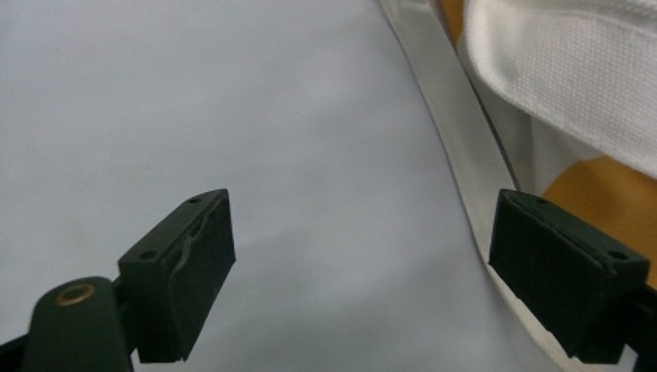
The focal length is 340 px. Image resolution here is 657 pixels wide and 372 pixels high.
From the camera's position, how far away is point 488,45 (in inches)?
3.77

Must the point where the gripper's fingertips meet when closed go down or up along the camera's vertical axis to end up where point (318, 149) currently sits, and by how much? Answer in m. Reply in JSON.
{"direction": "up", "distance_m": 0.025}

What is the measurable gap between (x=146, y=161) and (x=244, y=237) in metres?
0.054

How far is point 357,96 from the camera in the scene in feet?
0.560

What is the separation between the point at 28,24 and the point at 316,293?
179 mm

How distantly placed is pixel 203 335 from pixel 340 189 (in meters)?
0.084

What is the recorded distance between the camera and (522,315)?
15.1 centimetres

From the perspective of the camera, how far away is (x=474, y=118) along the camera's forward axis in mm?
166

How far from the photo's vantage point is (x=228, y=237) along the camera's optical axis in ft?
0.324

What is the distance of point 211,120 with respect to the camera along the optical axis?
0.156 m

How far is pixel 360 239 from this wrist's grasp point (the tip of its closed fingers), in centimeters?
4.4

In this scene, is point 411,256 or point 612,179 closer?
point 612,179

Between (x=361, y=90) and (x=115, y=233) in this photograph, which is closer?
(x=115, y=233)

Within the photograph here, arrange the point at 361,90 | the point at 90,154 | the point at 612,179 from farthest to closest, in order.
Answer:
the point at 361,90
the point at 90,154
the point at 612,179

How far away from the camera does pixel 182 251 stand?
7.3 cm

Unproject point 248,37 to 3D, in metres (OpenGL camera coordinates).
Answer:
(-0.041, 0.075, -0.170)

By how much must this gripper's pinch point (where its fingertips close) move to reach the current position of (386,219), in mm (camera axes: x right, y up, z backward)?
(17, -8, -44)

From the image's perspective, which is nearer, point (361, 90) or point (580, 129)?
point (580, 129)

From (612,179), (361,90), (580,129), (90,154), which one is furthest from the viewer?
(361,90)

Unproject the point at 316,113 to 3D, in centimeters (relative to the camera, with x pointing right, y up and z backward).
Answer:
(-0.6, 3.6, -16.5)

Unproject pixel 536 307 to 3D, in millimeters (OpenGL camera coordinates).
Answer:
(44, -26, -71)

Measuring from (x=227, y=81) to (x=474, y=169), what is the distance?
12.8 centimetres

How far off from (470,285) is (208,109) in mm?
148

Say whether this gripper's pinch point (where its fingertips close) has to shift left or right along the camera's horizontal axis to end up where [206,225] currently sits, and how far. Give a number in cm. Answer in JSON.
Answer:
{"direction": "left", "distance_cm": 4.0}

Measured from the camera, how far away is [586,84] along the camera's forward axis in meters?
0.082

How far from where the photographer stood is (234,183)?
0.151 metres

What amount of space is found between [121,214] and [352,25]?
0.146m
